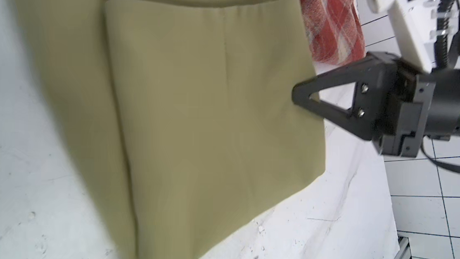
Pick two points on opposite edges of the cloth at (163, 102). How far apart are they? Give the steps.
Physical size ≈ 20.7 cm
Edge pixels: (64, 139), (307, 50)
Apparent size = √((307 − 64)² + (139 − 50)²) = 259 px
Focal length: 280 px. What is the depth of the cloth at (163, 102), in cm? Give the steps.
Distance from the camera = focal length × physical size / apparent size = 280 × 20.7 / 259 = 22.4 cm
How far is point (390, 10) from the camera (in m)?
0.214
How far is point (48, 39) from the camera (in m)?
0.173
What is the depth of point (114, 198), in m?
0.190
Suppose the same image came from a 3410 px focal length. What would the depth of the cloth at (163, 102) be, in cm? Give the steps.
Distance from the camera = focal length × physical size / apparent size = 3410 × 20.7 / 259 = 272.5 cm
